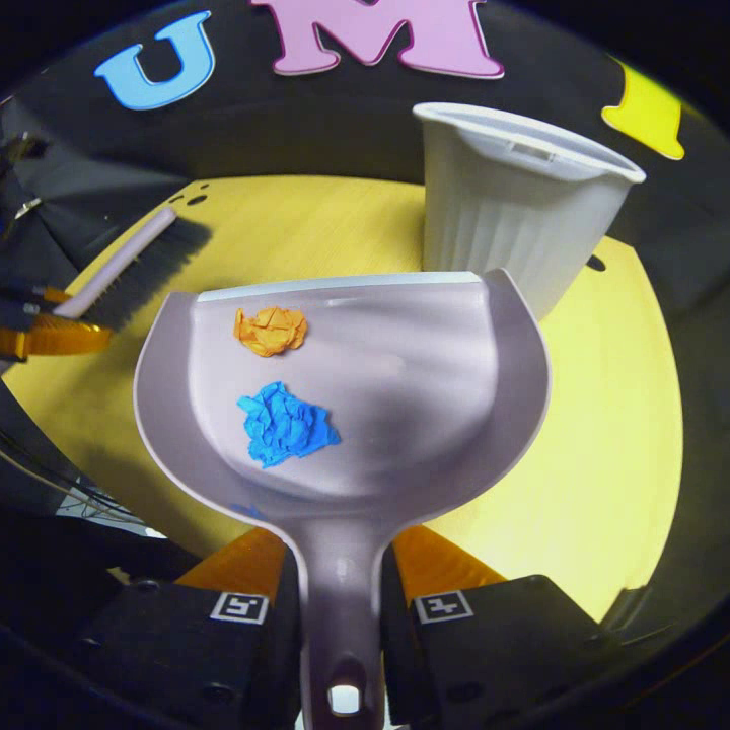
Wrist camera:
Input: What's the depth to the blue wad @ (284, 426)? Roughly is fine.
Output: 156 millimeters
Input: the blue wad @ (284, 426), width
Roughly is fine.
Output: 41 millimeters
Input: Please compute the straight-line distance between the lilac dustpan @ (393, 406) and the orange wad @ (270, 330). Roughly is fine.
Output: 80 millimeters
